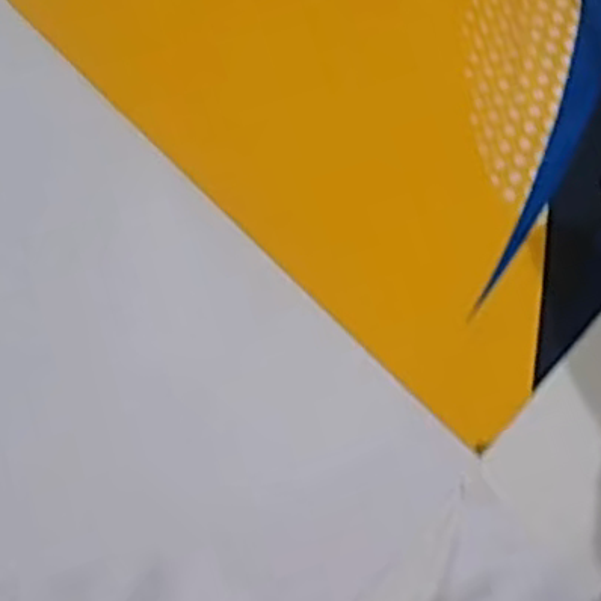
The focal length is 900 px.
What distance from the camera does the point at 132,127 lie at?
2.183 ft

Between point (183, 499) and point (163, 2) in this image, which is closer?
point (183, 499)

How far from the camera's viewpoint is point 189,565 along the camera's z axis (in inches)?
23.61

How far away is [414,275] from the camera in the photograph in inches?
25.37

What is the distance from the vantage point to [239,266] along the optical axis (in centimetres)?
63.7

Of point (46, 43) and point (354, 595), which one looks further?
point (46, 43)

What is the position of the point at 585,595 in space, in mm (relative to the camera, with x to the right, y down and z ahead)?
(181, 184, 586)

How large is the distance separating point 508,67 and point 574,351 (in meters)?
0.225

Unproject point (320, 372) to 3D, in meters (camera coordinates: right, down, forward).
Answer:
(0.015, 0.047, 0.623)

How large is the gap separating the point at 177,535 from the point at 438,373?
19.8 centimetres

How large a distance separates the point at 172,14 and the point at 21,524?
37.8cm

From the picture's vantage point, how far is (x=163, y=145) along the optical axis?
0.662 m

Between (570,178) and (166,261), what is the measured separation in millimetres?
299

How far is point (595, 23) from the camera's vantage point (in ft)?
2.224

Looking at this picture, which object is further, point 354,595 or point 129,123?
point 129,123

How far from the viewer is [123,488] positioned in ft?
1.972

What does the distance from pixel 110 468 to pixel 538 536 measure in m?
0.276

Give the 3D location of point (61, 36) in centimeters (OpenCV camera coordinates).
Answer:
(-18.6, -20.6, 69.3)

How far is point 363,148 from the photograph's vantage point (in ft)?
2.170

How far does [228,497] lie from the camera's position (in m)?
0.604
